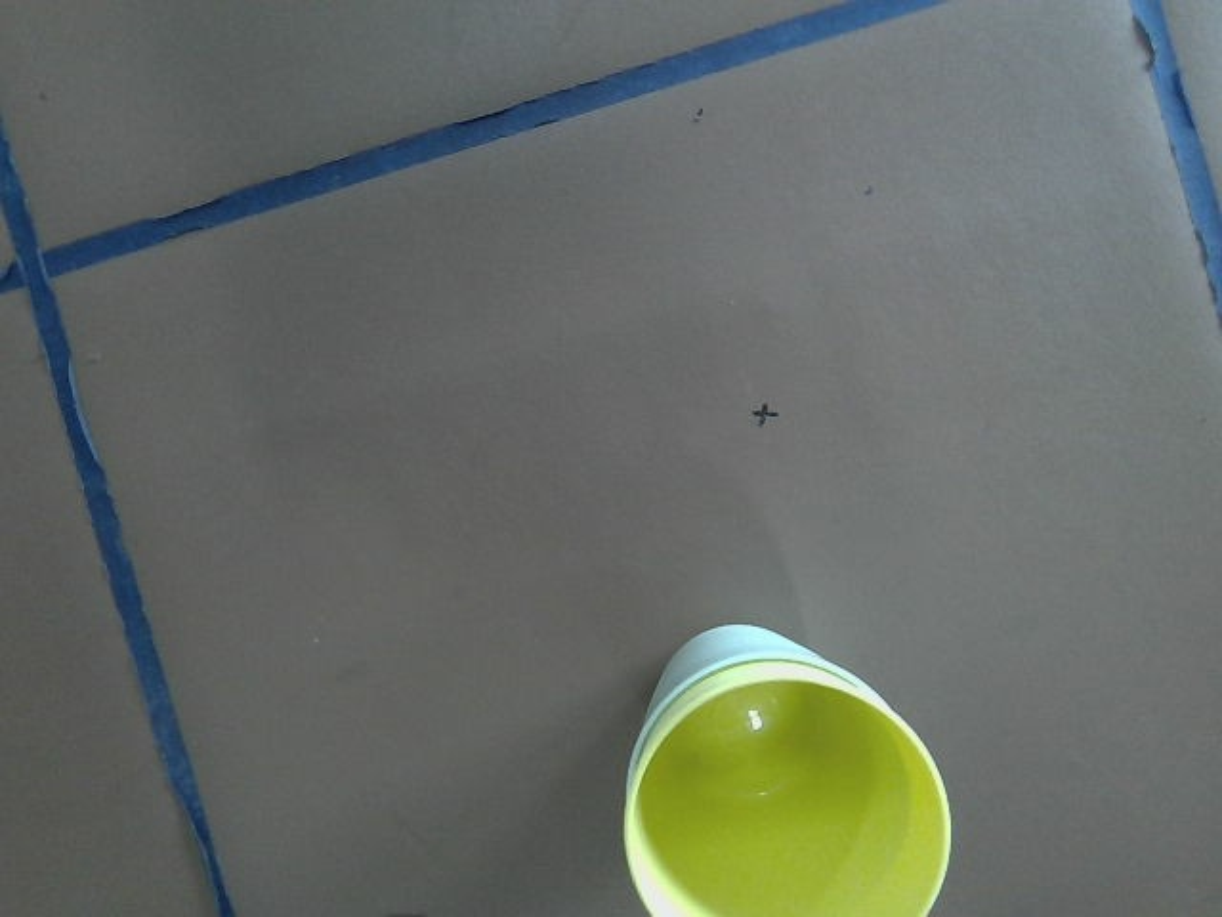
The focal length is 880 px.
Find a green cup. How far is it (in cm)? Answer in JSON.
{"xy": [787, 797], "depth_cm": 28.6}
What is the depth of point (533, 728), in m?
0.313
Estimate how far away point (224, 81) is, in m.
0.308
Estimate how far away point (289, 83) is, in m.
0.308
